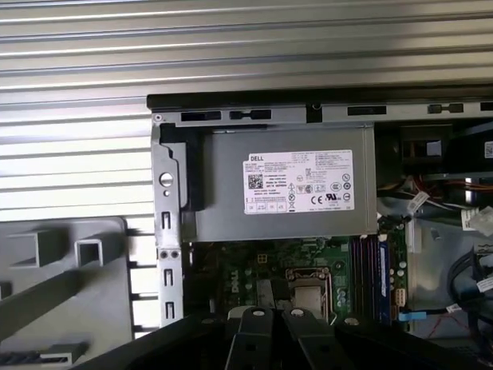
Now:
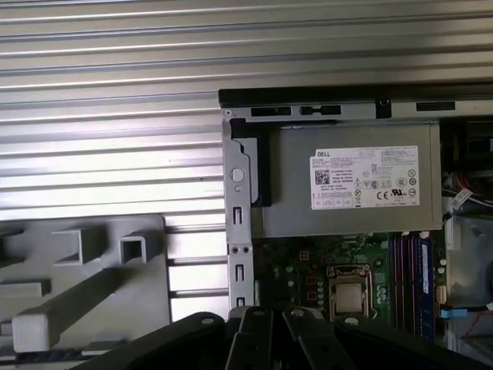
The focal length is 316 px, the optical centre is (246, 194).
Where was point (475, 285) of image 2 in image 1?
[438, 288]
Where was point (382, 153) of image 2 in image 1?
[316, 157]
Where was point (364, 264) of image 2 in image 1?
[323, 267]
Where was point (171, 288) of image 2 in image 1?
[133, 291]
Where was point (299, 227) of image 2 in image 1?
[232, 231]
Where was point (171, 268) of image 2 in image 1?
[132, 271]
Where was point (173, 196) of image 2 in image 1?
[134, 199]
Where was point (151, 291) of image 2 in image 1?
[112, 293]
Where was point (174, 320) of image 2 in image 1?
[136, 322]
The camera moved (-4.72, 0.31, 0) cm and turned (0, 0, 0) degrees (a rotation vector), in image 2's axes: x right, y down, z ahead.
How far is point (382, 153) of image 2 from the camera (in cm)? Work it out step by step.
Same point in image 1: (316, 157)
Lens distortion: small
Without the rotation = (316, 157) rotated by (0, 0, 0) degrees = (316, 157)
Shift in x = 316 - 382 = -66 px
Pixels from centre = 316 - 246 = 70 px
Depth = (focal length × move right - pixels from centre × move ahead) / shift = (316 × (-4.72) - 70 × 0) / (-66) = (-1491.52 - 0) / (-66) = -1491.52 / (-66) = 22.6 cm
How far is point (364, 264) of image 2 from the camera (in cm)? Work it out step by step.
Same point in image 1: (323, 267)
Lens distortion: small
Without the rotation = (323, 267) rotated by (0, 0, 0) degrees = (323, 267)
Shift in x = 323 - 364 = -41 px
Pixels from centre = 323 - 246 = 77 px
Depth = (focal length × move right - pixels from centre × move ahead) / shift = (316 × (-4.72) - 77 × 0) / (-41) = (-1491.52 - 0) / (-41) = -1491.52 / (-41) = 36.4 cm
